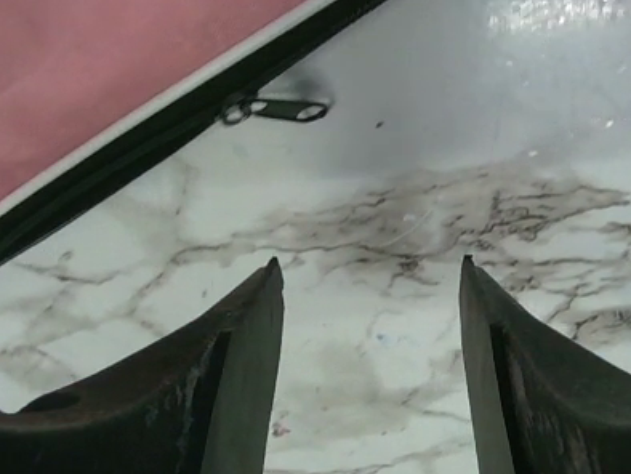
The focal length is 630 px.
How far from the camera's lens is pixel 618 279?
0.19 m

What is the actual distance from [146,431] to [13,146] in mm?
132

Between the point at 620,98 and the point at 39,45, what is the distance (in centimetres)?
14.6

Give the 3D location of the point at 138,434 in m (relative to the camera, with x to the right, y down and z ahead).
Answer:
(-0.018, 0.021, 0.070)

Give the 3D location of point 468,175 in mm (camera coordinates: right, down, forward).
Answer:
(42, -17, 170)

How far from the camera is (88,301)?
0.699 ft

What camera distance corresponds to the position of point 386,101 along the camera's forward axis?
15.9 cm

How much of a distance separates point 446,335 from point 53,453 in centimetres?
16.9

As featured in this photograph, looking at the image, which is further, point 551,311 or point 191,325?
point 551,311

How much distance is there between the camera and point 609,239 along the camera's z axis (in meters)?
0.18

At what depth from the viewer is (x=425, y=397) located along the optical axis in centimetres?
23.0

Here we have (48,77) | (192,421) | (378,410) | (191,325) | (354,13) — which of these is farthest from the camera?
(378,410)

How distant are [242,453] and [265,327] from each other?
27mm

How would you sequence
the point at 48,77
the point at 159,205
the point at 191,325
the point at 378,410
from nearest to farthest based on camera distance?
the point at 191,325, the point at 48,77, the point at 159,205, the point at 378,410

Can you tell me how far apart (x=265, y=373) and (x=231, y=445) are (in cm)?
2.7

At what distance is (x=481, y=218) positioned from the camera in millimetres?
179

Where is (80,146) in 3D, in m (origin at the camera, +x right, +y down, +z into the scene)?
(-0.063, -0.025, 0.176)

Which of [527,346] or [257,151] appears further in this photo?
[257,151]

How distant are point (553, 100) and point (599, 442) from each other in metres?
0.13

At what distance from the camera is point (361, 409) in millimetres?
236

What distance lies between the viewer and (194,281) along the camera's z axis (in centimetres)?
20.4

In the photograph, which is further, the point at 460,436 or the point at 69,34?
the point at 460,436

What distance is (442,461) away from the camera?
25.3 cm
